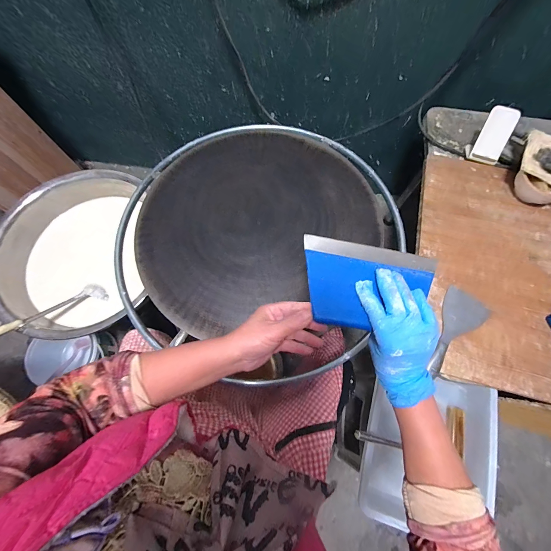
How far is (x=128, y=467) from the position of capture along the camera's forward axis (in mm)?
200

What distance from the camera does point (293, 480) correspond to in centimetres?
23.7

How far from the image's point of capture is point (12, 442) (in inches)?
9.19

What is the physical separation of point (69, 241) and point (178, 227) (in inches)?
24.87

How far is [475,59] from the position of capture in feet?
2.380

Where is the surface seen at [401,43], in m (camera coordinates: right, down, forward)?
(0.345, -0.639, 0.714)

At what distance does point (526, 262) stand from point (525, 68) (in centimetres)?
58.0

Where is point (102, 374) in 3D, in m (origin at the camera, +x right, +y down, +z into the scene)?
(-0.208, 0.118, 0.311)

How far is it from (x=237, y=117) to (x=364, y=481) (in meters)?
1.214

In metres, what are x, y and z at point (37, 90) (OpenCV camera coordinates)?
(-0.912, -0.710, 0.996)

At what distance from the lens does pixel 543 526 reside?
88.8cm

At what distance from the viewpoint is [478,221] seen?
25.31 inches

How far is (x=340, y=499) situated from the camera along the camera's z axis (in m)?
0.922

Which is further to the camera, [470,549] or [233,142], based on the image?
[233,142]

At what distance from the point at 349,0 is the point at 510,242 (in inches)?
28.05

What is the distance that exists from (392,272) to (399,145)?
92.9cm

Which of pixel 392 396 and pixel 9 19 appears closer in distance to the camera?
pixel 392 396

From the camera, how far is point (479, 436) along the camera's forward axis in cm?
62.7

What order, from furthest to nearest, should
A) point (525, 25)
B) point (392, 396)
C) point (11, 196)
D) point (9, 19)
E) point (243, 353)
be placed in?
point (11, 196) → point (9, 19) → point (525, 25) → point (392, 396) → point (243, 353)

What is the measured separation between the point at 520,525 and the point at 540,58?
1.484 metres

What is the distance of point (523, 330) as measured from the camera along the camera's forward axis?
55.8 centimetres

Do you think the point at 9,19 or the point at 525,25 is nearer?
the point at 525,25

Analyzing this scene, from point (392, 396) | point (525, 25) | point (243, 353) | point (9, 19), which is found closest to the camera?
point (243, 353)
